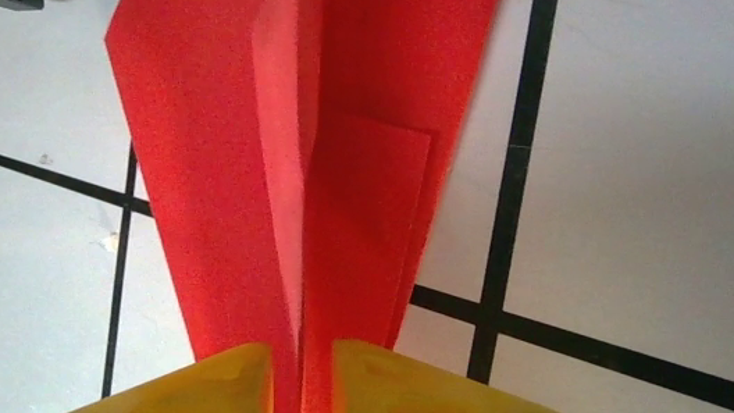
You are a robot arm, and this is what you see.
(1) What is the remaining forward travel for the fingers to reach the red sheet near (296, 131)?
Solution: About 3 centimeters, forward only.
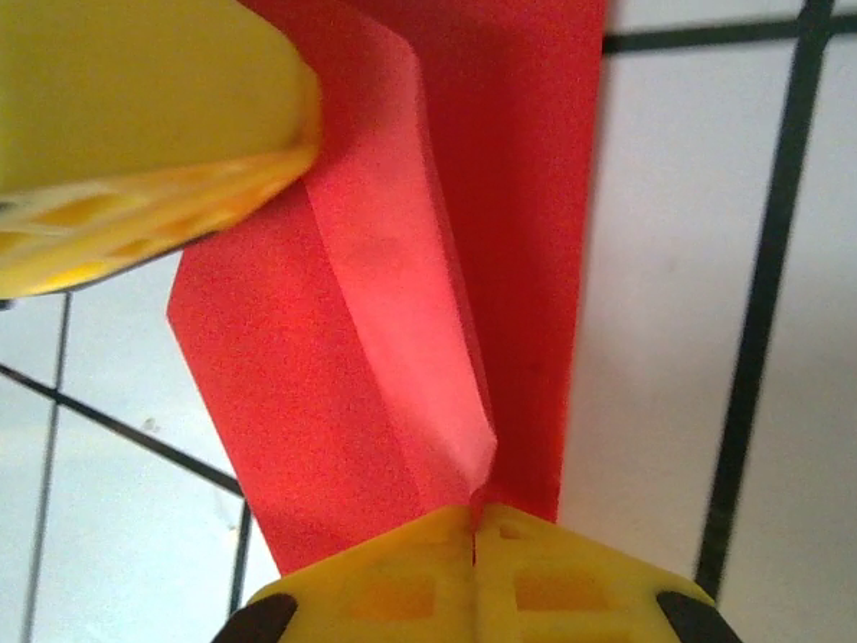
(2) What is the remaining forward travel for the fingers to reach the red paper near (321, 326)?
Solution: About 4 centimeters, forward only.
